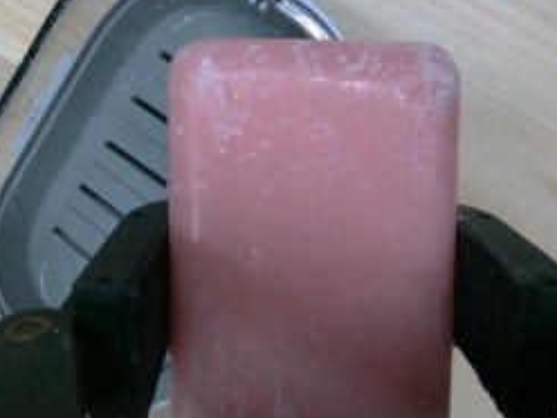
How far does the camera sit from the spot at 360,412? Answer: 7.9 centimeters
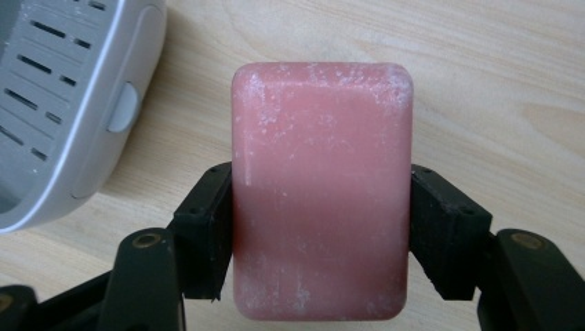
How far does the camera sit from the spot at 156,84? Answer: 15.8 centimeters
